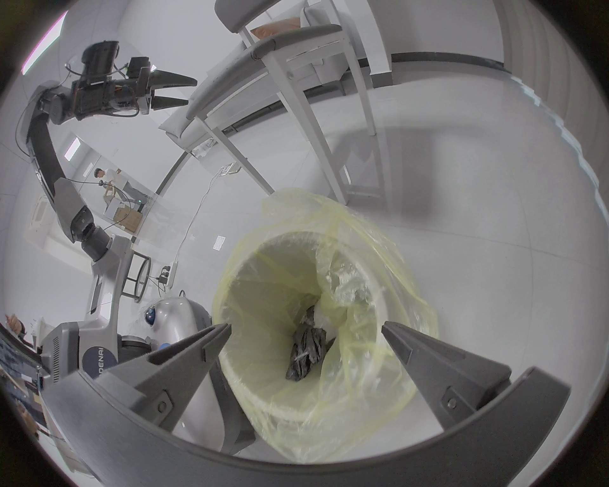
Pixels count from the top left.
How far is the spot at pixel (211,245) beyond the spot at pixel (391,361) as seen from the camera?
around 647 millimeters

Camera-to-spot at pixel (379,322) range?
around 131 millimeters

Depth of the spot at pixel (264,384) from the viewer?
around 182 millimeters

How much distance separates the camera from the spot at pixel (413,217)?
around 380 millimeters

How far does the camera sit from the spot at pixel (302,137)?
around 803 millimeters

